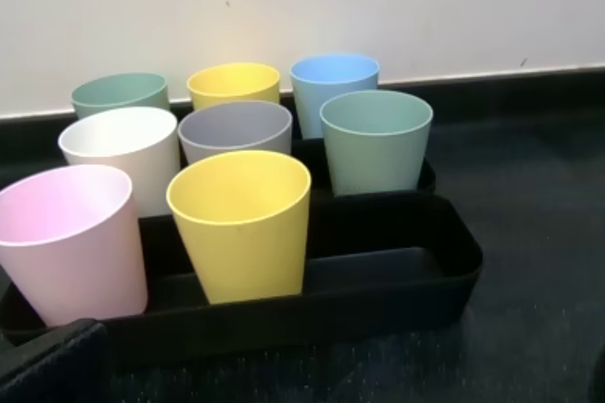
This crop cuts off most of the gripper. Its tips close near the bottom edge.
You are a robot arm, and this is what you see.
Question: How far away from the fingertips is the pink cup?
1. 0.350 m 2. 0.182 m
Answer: 2.

